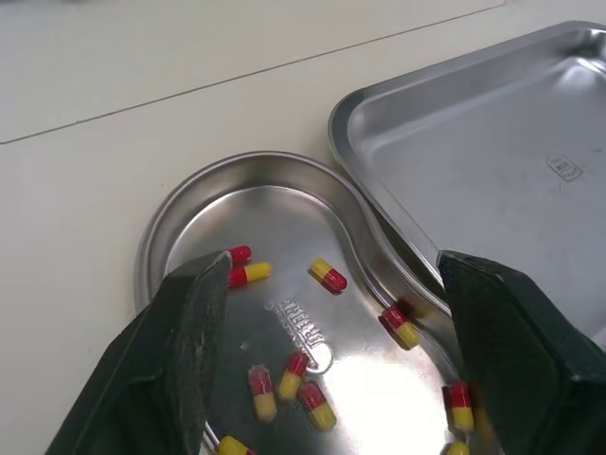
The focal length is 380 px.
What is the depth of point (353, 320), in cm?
17.3
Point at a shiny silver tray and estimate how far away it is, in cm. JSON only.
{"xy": [282, 204], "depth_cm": 19.8}
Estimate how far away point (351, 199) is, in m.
0.19
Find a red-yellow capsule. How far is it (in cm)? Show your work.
Pixel: (323, 269)
Opposite edges: (313, 263), (343, 288)
Apparent size = √((343 − 313)² + (288 − 263)²) = 39 px
Real size ≈ 1.9 cm
Depth = focal length × real size ÷ apparent size = 380 × 1.9 ÷ 39 = 18.5 cm
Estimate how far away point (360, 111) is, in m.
0.22
